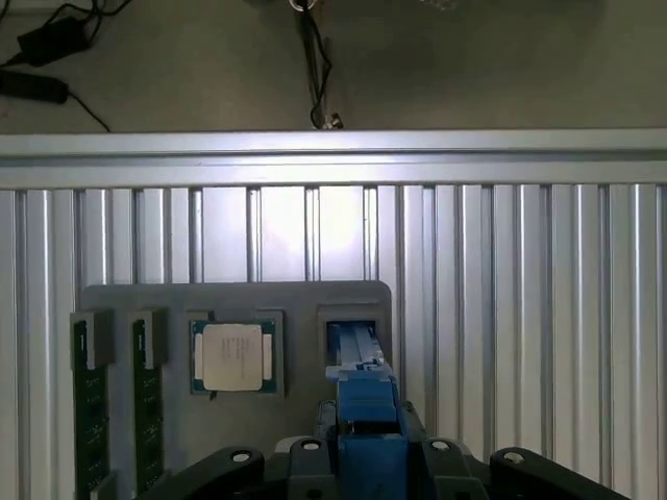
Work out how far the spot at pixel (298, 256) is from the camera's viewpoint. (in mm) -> 275
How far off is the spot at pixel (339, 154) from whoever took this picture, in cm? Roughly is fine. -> 28
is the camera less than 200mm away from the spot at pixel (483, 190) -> No.
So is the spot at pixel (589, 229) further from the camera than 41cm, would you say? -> No.
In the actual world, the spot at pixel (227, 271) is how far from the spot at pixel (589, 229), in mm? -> 247
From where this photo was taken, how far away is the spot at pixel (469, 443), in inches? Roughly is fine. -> 11
